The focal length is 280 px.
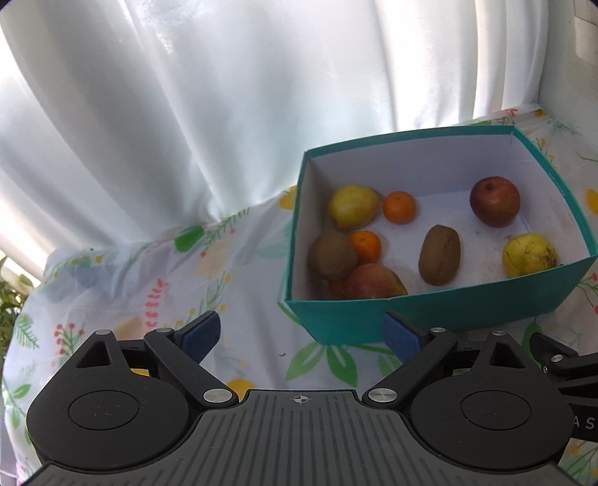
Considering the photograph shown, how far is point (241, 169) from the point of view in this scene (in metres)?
0.405

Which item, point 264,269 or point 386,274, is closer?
point 386,274

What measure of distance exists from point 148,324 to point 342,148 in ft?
1.249

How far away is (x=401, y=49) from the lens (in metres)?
0.308

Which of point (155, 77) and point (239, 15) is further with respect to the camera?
point (155, 77)

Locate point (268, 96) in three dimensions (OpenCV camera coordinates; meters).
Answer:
(-0.041, -0.200, 0.333)

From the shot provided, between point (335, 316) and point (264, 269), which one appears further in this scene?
point (264, 269)

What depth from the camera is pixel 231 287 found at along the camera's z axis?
14.47 inches

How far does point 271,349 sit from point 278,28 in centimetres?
38.4

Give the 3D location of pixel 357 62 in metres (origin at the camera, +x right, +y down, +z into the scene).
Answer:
(0.081, -0.253, 0.318)

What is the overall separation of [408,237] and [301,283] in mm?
166

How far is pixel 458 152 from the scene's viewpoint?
298 millimetres

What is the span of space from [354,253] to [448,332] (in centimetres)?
18.8

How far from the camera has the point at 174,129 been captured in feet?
1.067

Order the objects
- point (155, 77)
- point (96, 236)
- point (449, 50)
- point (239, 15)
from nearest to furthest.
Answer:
point (239, 15)
point (155, 77)
point (449, 50)
point (96, 236)

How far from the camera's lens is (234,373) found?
0.293 m

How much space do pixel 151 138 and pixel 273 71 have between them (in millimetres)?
187

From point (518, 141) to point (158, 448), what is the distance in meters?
0.403

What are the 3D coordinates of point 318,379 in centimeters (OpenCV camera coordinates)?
(2.0, 13.7, 26.4)

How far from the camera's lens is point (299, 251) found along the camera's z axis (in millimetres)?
258

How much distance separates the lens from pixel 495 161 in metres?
0.293

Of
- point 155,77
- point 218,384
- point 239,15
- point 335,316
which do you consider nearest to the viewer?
point 218,384

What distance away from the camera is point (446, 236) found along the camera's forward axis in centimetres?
27.6
